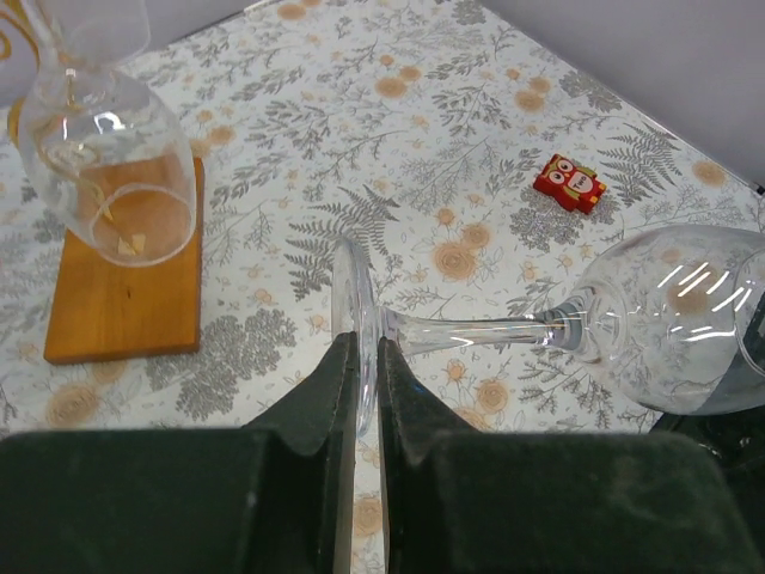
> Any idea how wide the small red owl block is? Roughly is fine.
7 centimetres
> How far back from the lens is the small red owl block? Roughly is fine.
52 centimetres
